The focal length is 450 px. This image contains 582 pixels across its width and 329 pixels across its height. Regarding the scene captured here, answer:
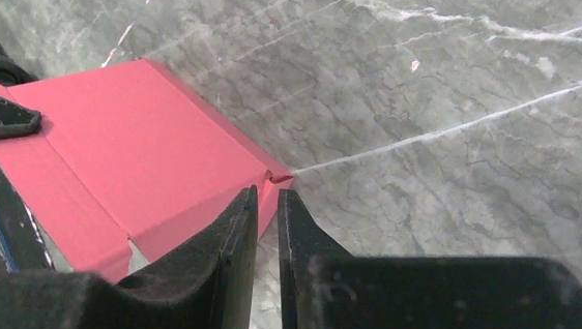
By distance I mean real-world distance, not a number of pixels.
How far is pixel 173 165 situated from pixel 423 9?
5.60 inches

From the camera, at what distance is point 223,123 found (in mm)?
267

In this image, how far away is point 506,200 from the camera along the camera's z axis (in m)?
0.197

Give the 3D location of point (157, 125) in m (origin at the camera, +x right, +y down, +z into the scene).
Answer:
(-0.073, -0.021, 0.246)

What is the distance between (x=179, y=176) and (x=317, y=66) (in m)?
0.092

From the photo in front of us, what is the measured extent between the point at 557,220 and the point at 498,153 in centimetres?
3.6

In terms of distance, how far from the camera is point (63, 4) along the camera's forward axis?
359 mm

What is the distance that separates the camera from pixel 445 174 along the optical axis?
20.9 cm

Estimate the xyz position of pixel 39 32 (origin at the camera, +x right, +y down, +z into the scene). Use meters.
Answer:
(-0.219, -0.115, 0.382)

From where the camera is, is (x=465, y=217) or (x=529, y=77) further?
(x=465, y=217)

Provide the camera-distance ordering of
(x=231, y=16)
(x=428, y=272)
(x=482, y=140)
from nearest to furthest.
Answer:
(x=428, y=272), (x=482, y=140), (x=231, y=16)

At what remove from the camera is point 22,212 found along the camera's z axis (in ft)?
1.389

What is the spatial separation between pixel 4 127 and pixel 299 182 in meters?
0.147

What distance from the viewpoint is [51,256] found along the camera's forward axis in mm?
402

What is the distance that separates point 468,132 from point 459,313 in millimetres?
185

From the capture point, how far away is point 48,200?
0.188 m

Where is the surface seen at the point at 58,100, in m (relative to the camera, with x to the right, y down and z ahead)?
(-0.124, -0.034, 0.236)

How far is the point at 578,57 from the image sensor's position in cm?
17.7

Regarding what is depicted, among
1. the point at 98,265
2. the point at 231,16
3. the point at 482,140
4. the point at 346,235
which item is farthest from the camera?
the point at 231,16

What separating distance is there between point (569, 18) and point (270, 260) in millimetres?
193

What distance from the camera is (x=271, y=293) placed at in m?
0.272

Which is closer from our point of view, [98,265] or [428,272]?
[428,272]

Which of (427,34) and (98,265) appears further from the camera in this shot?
(427,34)
